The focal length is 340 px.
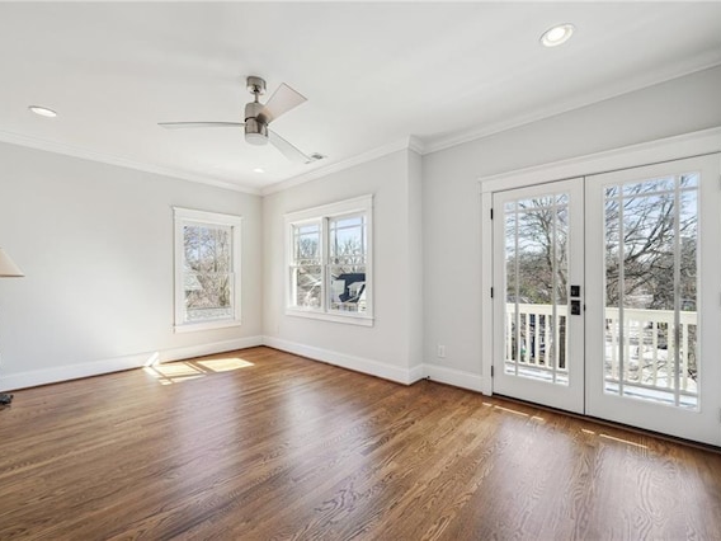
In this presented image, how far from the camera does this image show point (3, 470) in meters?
2.13

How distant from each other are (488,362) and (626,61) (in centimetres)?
267

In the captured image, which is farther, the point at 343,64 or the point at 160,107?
the point at 160,107

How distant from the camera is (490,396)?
3338 mm

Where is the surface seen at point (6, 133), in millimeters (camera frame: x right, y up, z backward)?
(-3666, 1414, -3485)

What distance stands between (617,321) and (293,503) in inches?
106

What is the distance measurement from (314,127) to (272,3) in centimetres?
154

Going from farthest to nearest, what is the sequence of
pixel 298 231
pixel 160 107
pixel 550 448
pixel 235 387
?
pixel 298 231 > pixel 235 387 > pixel 160 107 > pixel 550 448

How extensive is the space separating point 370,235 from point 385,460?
2.54 m

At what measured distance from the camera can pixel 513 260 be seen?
323cm

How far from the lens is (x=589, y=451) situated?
7.60 ft

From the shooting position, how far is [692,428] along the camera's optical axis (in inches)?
93.8

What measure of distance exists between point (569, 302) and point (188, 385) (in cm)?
394

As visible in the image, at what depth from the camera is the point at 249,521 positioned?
1.69 metres

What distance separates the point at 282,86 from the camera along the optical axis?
2.10 metres

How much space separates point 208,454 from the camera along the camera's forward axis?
2.32 m

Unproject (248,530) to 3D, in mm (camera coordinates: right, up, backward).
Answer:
(-543, -1254, -1625)

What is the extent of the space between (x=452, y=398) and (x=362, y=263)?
191 cm

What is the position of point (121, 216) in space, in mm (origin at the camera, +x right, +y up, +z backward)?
(-3050, 687, -4284)

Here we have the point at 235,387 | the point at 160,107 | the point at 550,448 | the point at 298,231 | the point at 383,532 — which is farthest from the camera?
the point at 298,231

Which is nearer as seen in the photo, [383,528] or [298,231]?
[383,528]

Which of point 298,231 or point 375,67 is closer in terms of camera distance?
point 375,67

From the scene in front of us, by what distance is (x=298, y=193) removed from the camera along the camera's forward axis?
5.13m
